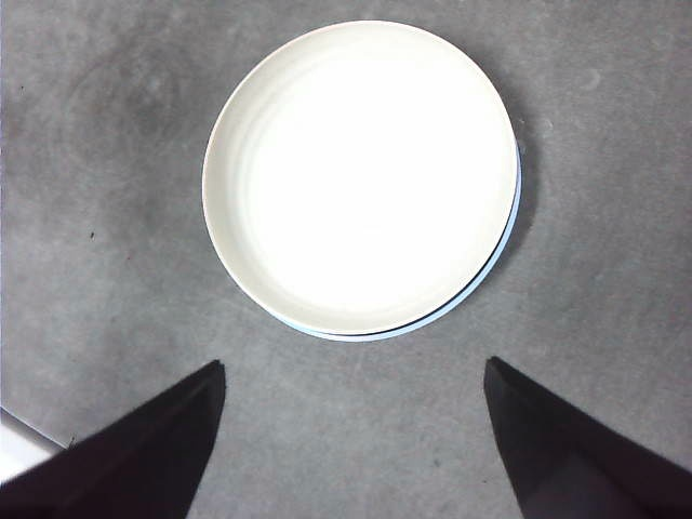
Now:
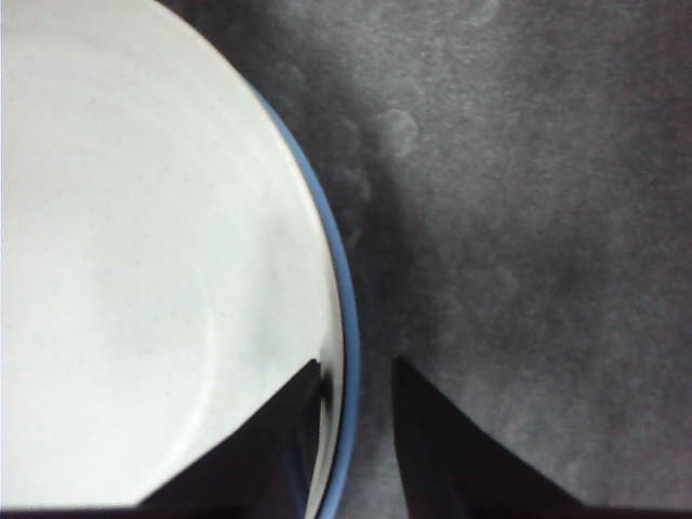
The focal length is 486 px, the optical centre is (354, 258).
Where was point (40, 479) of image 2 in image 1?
[344, 246]
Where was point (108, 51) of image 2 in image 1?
[426, 69]
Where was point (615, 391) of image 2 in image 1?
[621, 249]
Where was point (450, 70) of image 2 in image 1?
[573, 105]
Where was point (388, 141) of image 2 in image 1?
[538, 130]
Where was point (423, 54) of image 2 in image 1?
[562, 96]
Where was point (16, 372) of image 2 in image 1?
[343, 198]
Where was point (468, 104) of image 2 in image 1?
[579, 120]
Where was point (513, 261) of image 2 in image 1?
[586, 189]
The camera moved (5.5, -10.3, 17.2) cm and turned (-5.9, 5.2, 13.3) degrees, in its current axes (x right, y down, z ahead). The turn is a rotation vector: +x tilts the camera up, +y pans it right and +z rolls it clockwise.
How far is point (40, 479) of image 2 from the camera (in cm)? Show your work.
Same point in image 1: (344, 246)
Lens distortion: small
Without the rotation = (344, 246) rotated by (5.9, -5.2, -13.3) degrees = (291, 204)
Shift in y = 204 − 479 = -275 px
Pixels from centre = 204 − 258 = -54 px
Depth = (focal length × move down − pixels from centre × move ahead) / shift = (486 × (-10.3) − (-54) × 17.2) / (-275) = (-5005.8 − (-928.8)) / (-275) = -4077 / (-275) = 14.8 cm
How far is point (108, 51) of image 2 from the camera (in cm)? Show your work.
Same point in image 1: (426, 69)
Lens distortion: small
Without the rotation = (426, 69) rotated by (5.9, -5.2, -13.3) degrees = (331, 3)
Shift in x = 331 − 108 = 223 px
Pixels from centre = 331 − 354 = -23 px
Depth = (focal length × move right − pixels from centre × move ahead) / shift = (486 × 5.5 − (-23) × 17.2) / 223 = (2673 − (-395.6)) / 223 = 3068.6 / 223 = 13.8 cm
